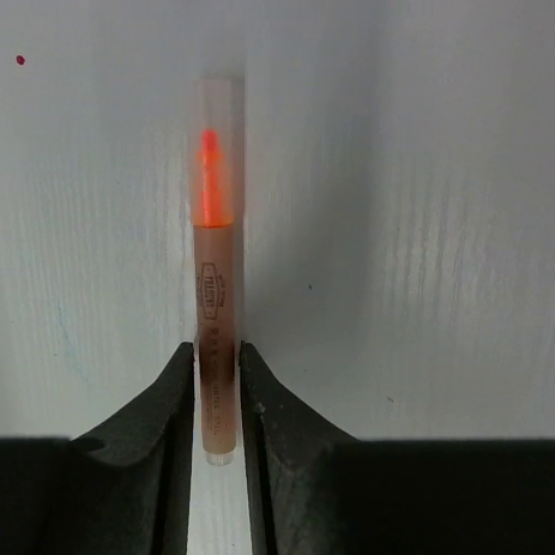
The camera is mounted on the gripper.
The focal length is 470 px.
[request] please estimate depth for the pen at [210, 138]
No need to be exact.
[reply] About 13 centimetres.
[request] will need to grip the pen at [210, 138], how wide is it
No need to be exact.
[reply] About 1 centimetre.
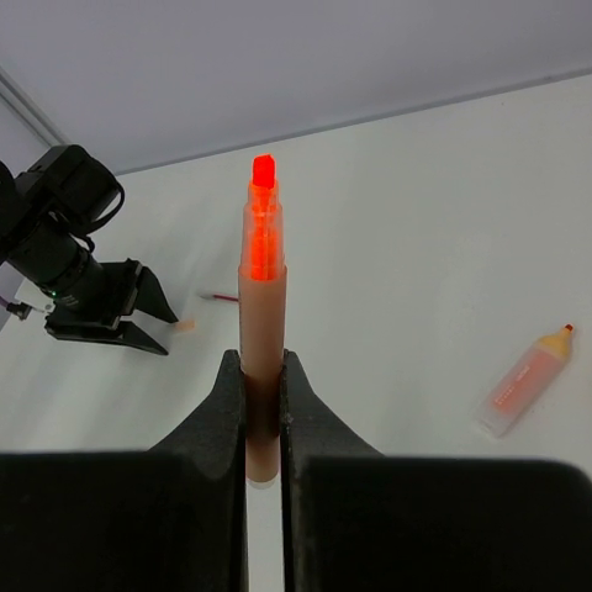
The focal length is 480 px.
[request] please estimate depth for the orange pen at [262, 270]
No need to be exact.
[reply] About 10 centimetres.
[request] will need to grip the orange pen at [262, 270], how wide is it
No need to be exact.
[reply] About 1 centimetre.
